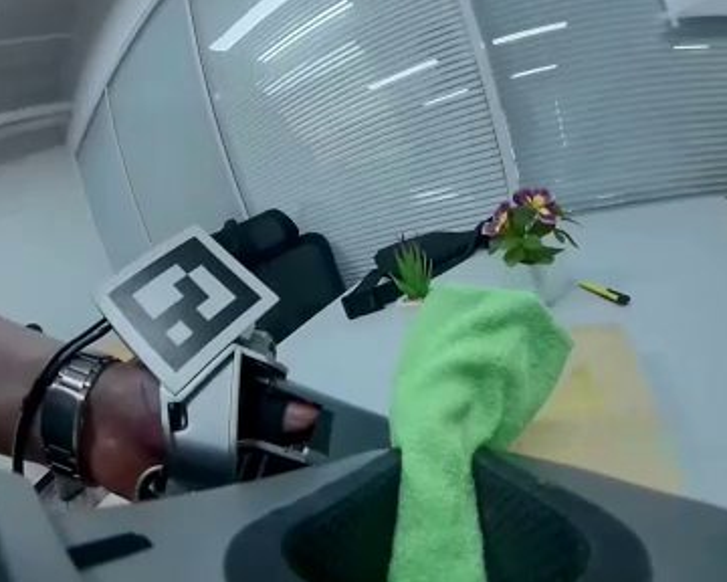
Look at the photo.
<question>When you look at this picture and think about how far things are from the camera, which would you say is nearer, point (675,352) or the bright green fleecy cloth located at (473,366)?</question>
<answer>The bright green fleecy cloth located at (473,366)</answer>
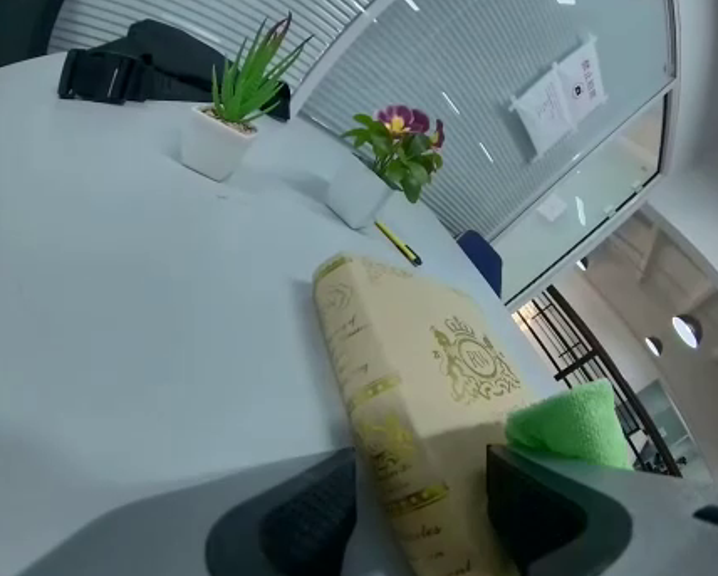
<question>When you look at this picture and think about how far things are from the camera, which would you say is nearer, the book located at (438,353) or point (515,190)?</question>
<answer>The book located at (438,353)</answer>
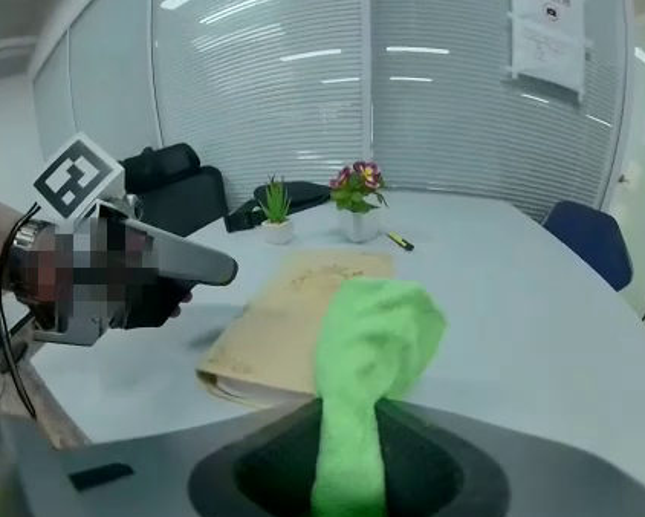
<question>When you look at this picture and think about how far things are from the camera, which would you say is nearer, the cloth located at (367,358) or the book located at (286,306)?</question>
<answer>The cloth</answer>
